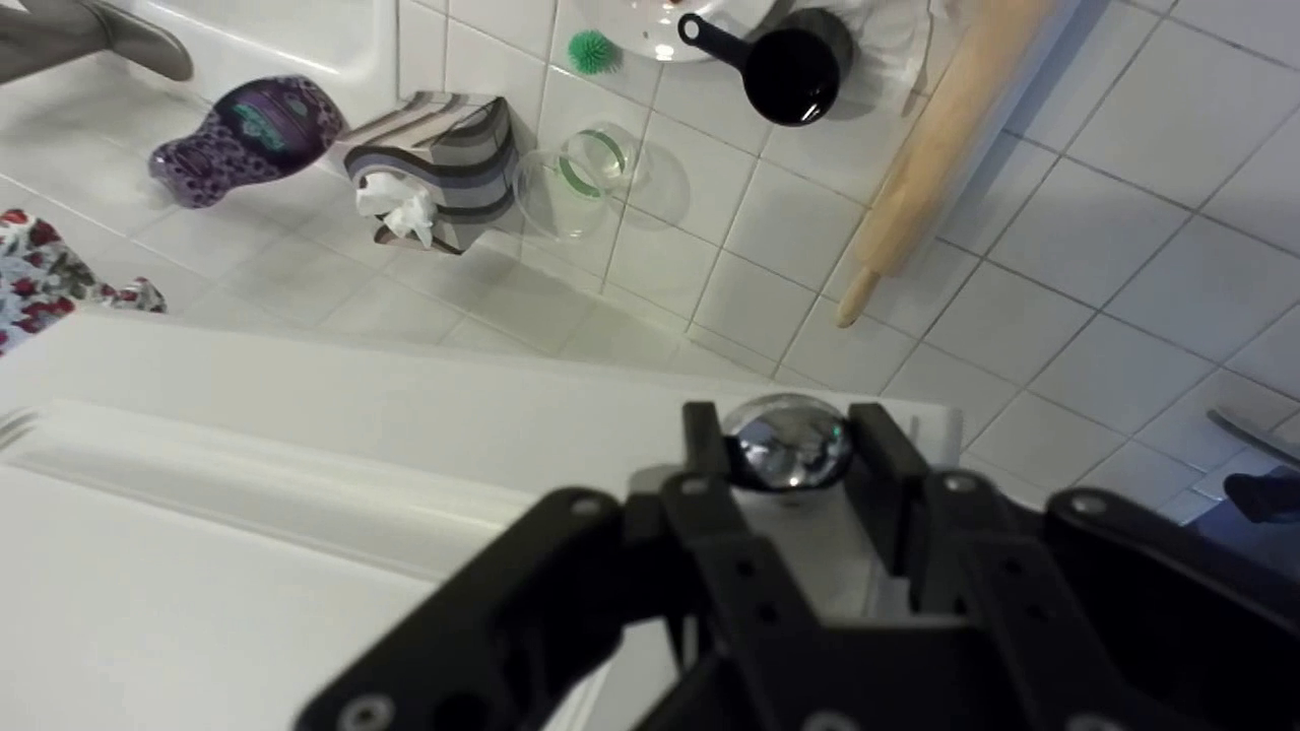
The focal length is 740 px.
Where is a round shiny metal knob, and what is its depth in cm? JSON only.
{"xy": [789, 452], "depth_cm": 16.6}
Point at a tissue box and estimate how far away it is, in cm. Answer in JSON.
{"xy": [456, 153], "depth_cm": 71.3}
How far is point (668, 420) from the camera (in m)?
0.200
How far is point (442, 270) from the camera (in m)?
0.865
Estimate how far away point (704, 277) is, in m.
0.818
